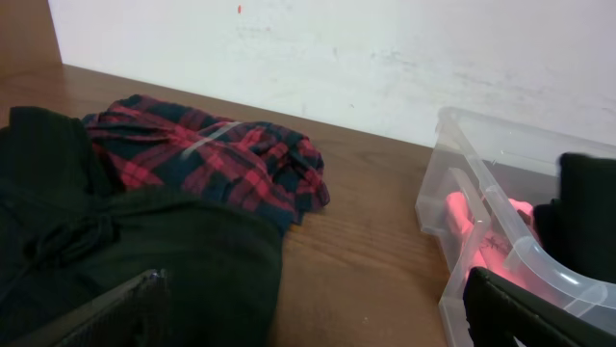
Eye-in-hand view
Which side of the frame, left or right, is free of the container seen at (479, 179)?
left
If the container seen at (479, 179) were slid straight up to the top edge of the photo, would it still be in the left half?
no
